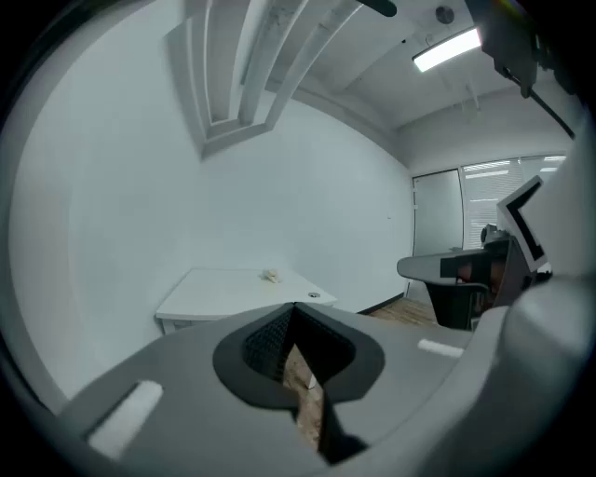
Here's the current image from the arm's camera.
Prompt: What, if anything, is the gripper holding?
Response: Nothing

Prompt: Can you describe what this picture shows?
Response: A fisheye view from a gripper camera shows a mostly white room with a small pale item on a white table, a desk and dark chair off to the right, and a lit ceiling lamp above.

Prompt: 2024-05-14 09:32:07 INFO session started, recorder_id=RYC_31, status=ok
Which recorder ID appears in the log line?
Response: RYC_31

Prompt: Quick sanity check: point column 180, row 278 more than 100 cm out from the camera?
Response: no

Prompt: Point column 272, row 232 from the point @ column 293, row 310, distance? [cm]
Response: About 102.6 cm, straight-line.

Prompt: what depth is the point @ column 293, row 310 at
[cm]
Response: It's about 10.2 cm away.

